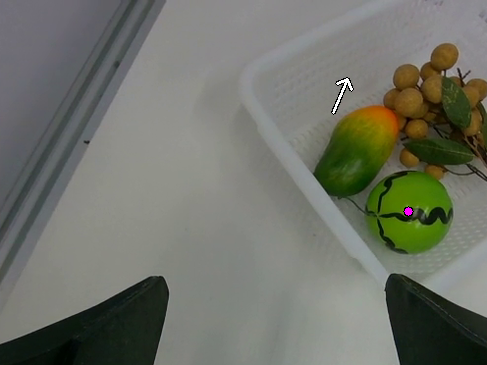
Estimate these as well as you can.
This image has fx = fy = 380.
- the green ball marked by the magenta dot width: 8 cm
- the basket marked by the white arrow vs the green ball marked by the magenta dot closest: the green ball
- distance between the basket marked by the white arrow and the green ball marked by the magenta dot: 19 cm
